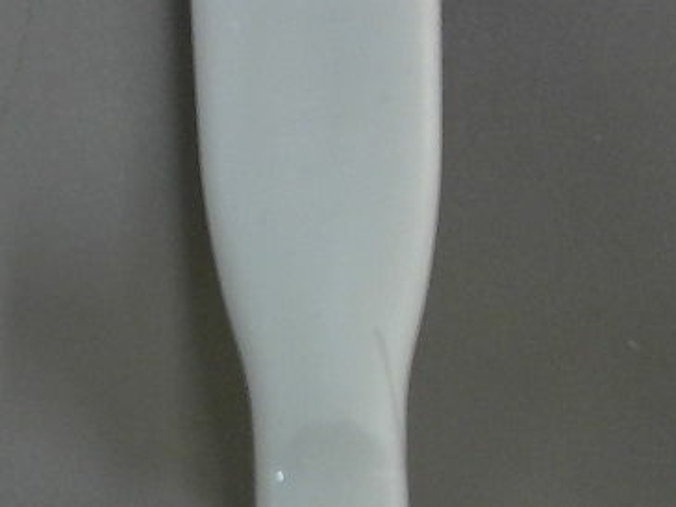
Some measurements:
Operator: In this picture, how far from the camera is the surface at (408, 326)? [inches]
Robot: That's 6 inches.
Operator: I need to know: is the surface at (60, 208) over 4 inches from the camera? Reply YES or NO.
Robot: YES.
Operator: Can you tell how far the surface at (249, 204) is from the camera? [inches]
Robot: Around 6 inches.
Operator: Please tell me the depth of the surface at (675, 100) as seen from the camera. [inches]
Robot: I'd say 8 inches.
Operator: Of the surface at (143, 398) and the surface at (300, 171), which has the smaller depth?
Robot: The surface at (300, 171).
